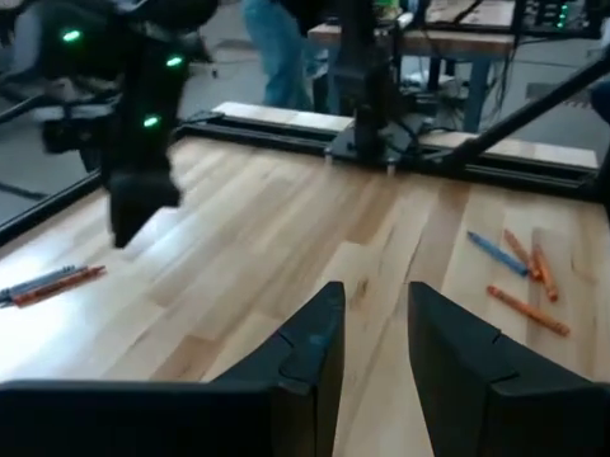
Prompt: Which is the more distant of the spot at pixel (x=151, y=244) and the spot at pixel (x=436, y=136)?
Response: the spot at pixel (x=436, y=136)

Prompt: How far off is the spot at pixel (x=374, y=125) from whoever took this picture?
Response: 64.1 cm

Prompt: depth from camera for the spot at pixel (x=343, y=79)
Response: 59.5 cm

